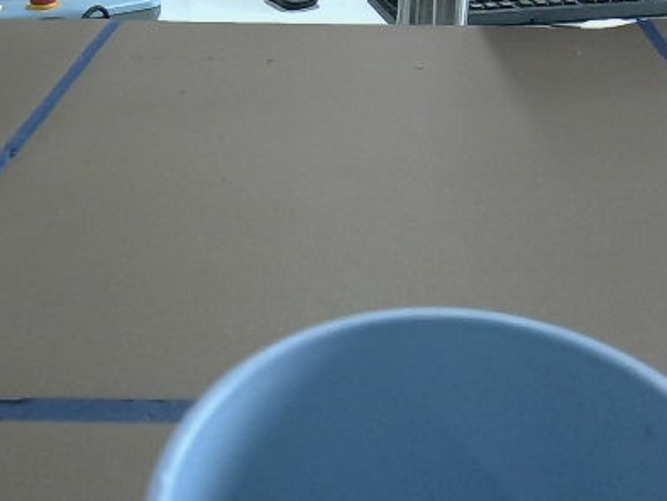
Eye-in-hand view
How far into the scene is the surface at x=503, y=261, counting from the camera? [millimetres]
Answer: 330 millimetres
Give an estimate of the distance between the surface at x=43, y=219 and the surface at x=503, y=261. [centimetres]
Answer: 20.5 centimetres
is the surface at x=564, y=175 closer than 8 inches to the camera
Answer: No
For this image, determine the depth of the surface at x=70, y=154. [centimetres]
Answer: 40.9 centimetres
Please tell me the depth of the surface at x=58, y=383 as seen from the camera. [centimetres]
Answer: 26.7 centimetres
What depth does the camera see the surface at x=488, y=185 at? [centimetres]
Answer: 38.5 centimetres
